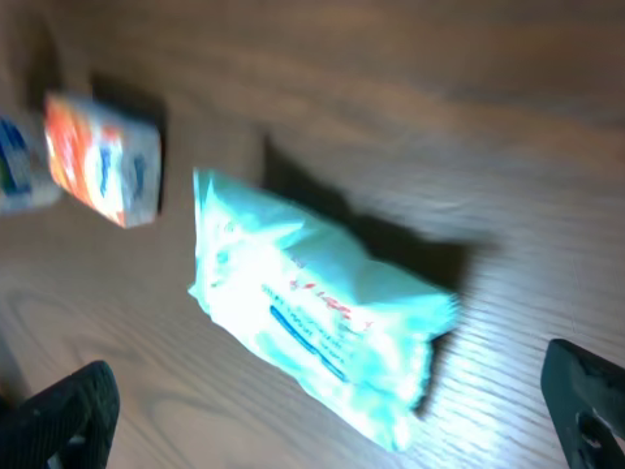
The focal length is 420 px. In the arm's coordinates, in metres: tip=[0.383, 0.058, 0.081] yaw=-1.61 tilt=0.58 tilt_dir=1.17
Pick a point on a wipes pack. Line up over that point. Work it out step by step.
Wipes pack: at (331, 313)
Spot straight below the gripper: (413, 298)
Error right in the picture ~ -0.028 m
Error up in the picture ~ -0.009 m
Picture right, in the arm's axes = (cos(yaw), sin(yaw)) = (cos(-1.61), sin(-1.61)) = (-0.039, -0.999)
Picture up, in the arm's axes = (-sin(yaw), cos(yaw)) = (0.999, -0.039)
Move = error right * picture right + error up * picture up = -0.028 * (-0.039, -0.999) + (-0.009) * (0.999, -0.039) = (-0.008, 0.028) m
Target = tip + move = (0.383, 0.058) + (-0.008, 0.028) = (0.375, 0.086) m
Distance to move = sqrt((-0.008)**2 + 0.028**2) = 0.029 m
Lined up before moving (within 0.02 m)? 0.029 >= 0.02, so no
